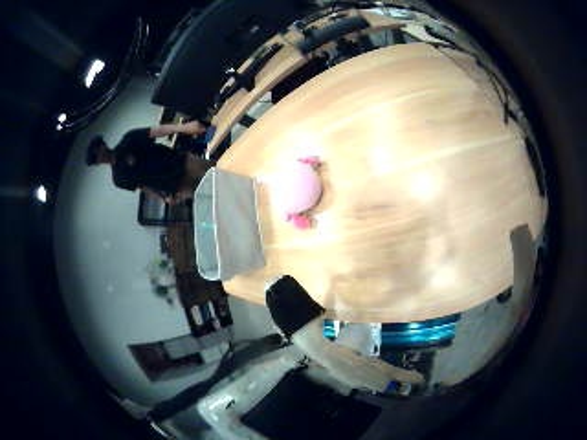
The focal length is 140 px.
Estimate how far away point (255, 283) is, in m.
0.481
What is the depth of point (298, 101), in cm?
38.7
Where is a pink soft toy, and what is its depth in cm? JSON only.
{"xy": [298, 184], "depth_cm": 27.6}
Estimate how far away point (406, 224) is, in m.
0.217
